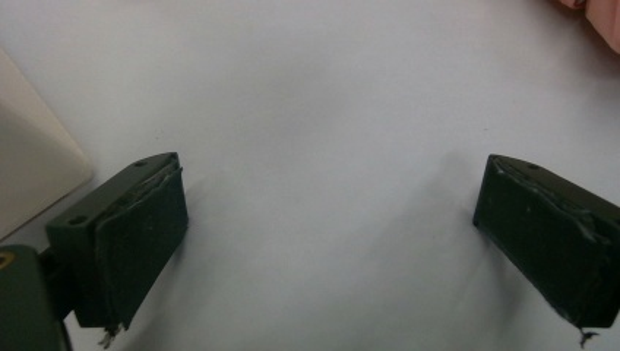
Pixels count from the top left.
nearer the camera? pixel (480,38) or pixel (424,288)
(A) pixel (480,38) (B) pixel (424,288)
(B) pixel (424,288)
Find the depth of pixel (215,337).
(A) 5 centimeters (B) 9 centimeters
(B) 9 centimeters
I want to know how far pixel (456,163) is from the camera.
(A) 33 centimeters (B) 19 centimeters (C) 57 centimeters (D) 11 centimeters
(D) 11 centimeters
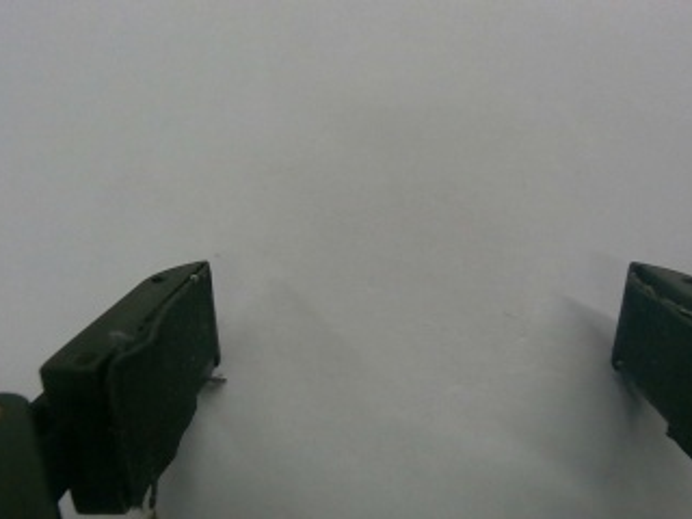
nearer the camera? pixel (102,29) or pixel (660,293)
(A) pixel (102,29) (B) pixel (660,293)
(B) pixel (660,293)
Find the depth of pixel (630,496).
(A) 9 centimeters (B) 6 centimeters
(A) 9 centimeters
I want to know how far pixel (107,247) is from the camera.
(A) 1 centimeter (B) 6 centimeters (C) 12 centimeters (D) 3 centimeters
(C) 12 centimeters
